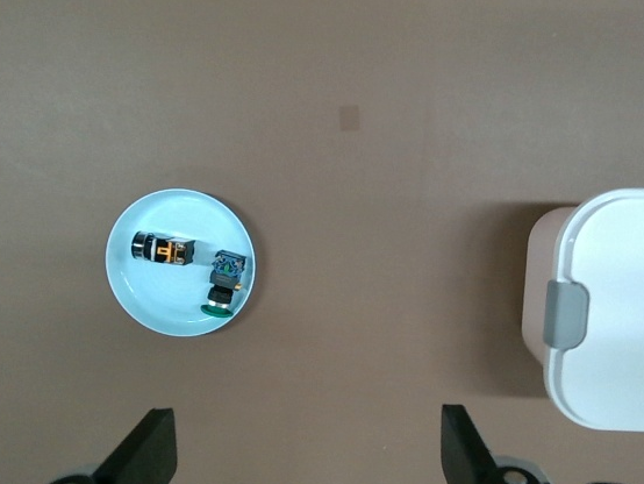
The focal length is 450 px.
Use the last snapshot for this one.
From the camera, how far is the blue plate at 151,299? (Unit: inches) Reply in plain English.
The estimated depth of the blue plate at 151,299 from the camera is 23.1 inches.
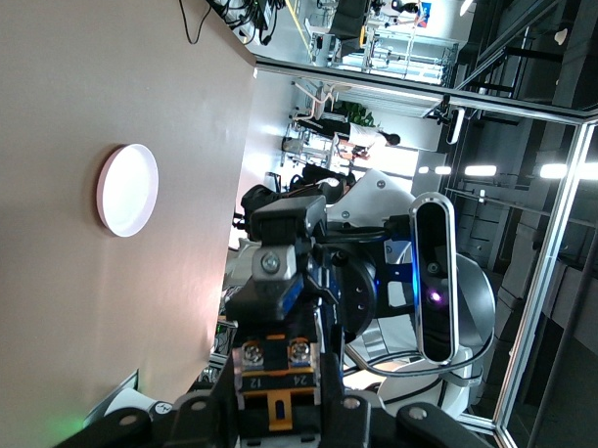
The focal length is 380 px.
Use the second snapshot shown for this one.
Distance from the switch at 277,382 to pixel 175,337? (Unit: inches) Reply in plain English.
The vector from pixel 175,337 to the switch at 277,382 has a length of 41.6 inches.
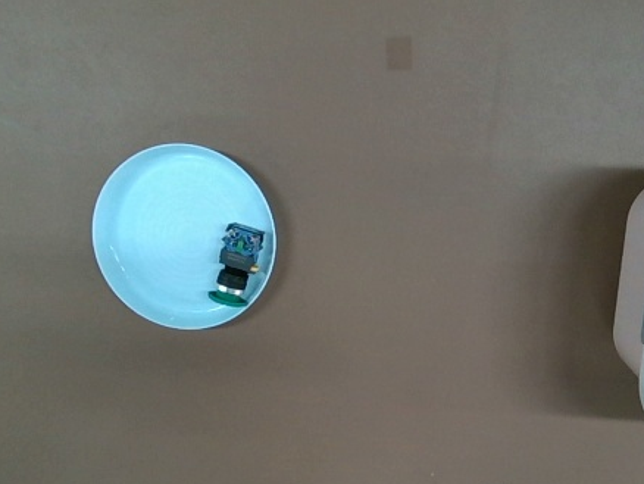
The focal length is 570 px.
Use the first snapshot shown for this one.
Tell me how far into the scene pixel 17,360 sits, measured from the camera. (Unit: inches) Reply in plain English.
From where the picture was taken, pixel 17,360 is about 23.8 inches away.
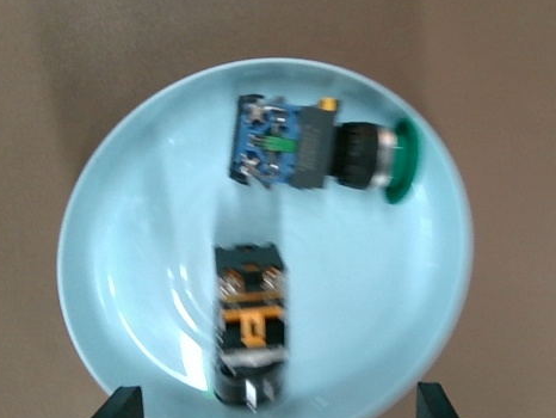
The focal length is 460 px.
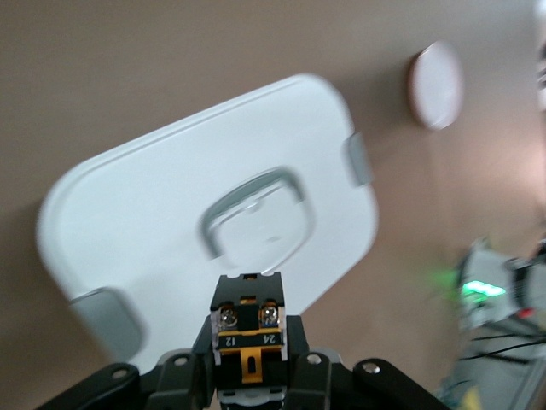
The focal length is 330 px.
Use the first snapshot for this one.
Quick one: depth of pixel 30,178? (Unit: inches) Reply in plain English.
The range from the camera to pixel 30,178 is 22.6 inches.
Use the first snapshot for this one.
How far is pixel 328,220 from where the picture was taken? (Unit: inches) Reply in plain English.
The camera sees pixel 328,220 at a depth of 22.3 inches.
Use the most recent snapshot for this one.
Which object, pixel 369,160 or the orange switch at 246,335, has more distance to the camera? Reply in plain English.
From the camera's viewpoint, the farther of pixel 369,160 and the orange switch at 246,335 is pixel 369,160.
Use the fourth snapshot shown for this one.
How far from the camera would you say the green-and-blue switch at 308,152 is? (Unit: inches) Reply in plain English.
As far as I can tell, the green-and-blue switch at 308,152 is 7.3 inches from the camera.
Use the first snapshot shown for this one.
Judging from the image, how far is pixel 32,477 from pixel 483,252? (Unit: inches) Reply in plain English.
The segment joining pixel 32,477 and pixel 483,252 has a length of 26.7 inches.
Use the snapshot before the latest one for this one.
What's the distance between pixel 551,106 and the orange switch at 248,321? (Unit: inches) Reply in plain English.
Going straight from pixel 551,106 to the orange switch at 248,321 covers 7.4 inches.
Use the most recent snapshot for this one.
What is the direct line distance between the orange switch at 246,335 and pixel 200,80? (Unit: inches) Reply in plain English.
In the real scene, the orange switch at 246,335 and pixel 200,80 are separated by 15.9 inches, point to point.
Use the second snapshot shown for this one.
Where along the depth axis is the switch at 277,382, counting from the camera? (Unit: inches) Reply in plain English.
The scene depth at the switch at 277,382 is 5.6 inches.
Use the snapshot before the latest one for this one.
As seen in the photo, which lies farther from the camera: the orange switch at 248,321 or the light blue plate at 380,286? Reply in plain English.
When the orange switch at 248,321 and the light blue plate at 380,286 are compared by camera distance, the farther is the light blue plate.
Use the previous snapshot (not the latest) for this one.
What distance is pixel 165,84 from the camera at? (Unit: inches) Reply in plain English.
The z-distance from the camera to pixel 165,84 is 7.9 inches.
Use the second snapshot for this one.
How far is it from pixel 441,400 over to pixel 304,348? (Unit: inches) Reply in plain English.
Measured point to point, pixel 441,400 and pixel 304,348 are 21.2 inches apart.
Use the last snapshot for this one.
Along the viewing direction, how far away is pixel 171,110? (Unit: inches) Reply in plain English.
Measured from the camera, pixel 171,110 is 17.0 inches away.
